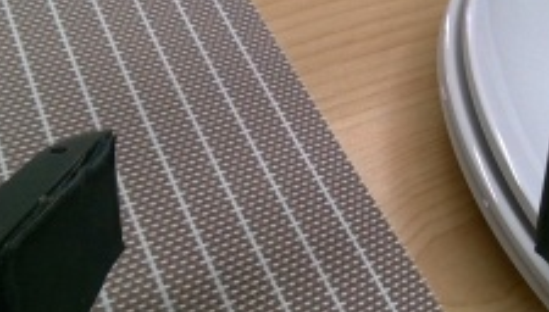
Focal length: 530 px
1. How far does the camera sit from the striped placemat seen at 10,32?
15.7 centimeters
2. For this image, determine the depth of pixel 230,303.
13.0 centimeters
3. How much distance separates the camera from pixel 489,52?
15.5 centimeters
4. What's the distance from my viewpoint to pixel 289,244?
14.0 centimeters
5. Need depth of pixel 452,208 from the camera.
15.7 centimeters
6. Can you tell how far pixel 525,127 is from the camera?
16.0 centimeters
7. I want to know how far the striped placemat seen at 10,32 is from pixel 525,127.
15.8 centimeters
